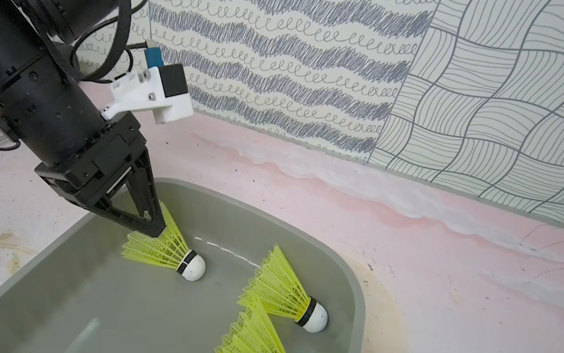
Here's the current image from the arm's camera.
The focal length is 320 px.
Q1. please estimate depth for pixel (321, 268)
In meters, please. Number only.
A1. 0.305

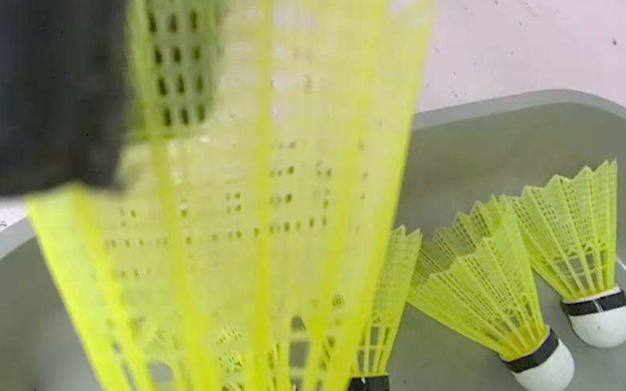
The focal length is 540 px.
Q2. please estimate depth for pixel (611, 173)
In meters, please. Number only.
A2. 0.281

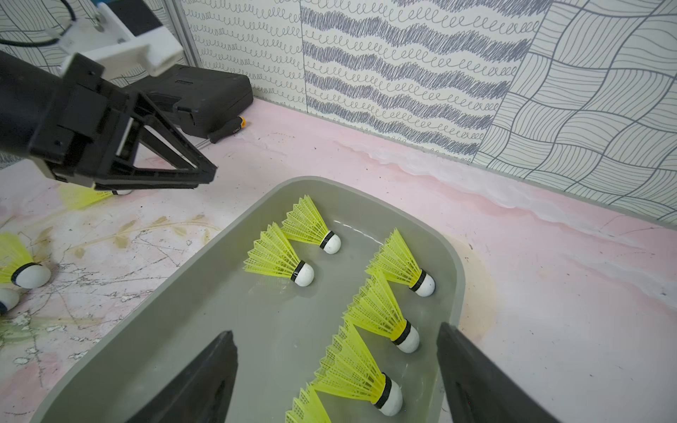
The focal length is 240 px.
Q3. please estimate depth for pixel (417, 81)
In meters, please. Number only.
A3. 0.456

